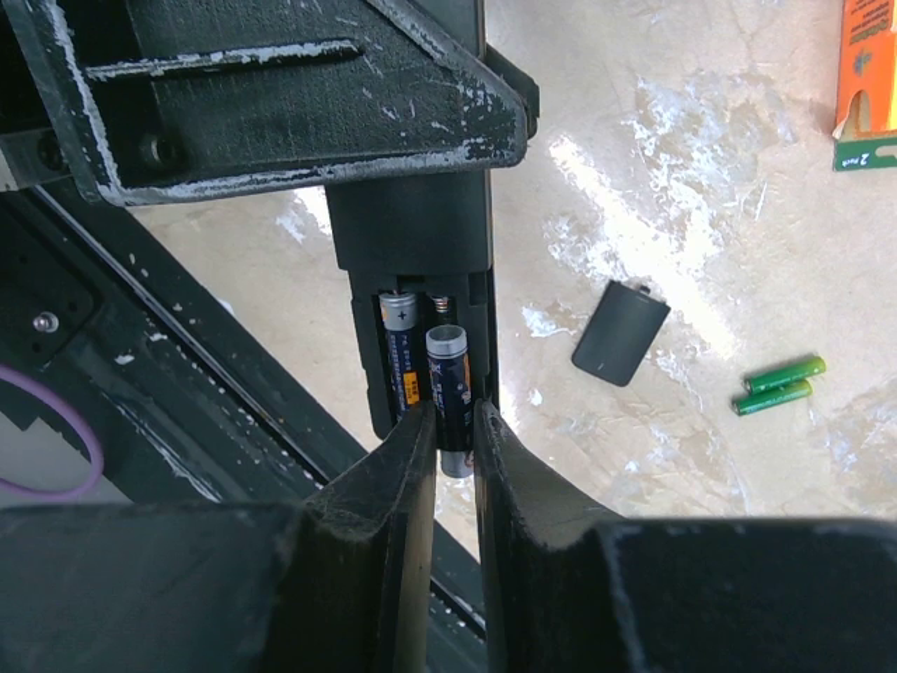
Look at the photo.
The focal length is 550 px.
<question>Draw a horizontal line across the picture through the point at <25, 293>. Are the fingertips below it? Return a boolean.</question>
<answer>true</answer>
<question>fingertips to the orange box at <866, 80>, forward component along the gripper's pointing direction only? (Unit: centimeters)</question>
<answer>~18.2 cm</answer>
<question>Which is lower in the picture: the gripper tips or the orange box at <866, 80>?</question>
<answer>the gripper tips</answer>
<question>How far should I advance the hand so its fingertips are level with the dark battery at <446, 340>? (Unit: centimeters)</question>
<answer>~0.5 cm</answer>
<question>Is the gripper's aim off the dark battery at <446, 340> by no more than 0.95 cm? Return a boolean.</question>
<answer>false</answer>
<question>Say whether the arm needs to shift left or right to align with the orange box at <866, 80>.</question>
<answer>right</answer>
